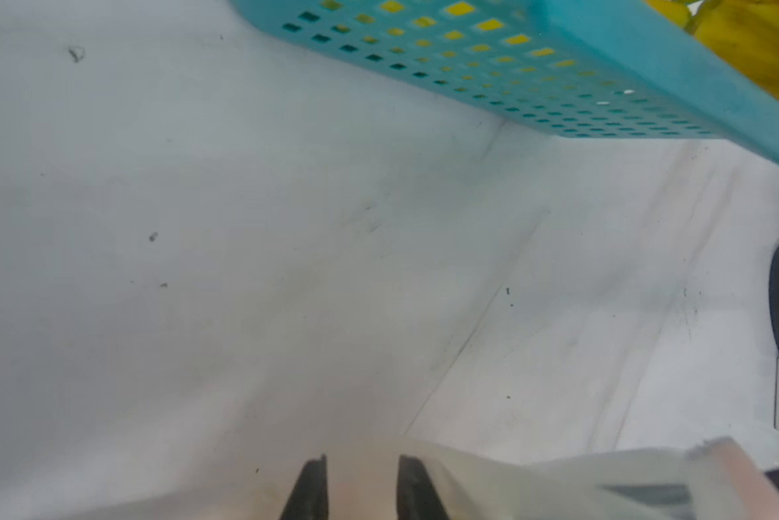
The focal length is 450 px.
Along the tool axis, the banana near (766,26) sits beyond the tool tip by 95 mm.
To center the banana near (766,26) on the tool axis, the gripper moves 130 mm to the right and 79 mm up.
